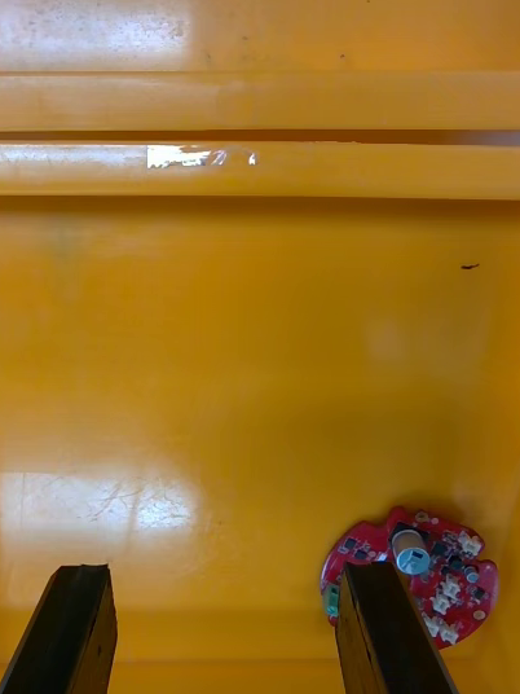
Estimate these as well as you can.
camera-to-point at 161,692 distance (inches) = 11
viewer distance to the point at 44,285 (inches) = 9
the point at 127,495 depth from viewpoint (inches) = 10
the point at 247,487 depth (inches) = 10
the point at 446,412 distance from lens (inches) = 10
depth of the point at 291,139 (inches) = 6
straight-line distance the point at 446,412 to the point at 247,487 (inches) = 4
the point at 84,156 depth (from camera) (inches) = 6
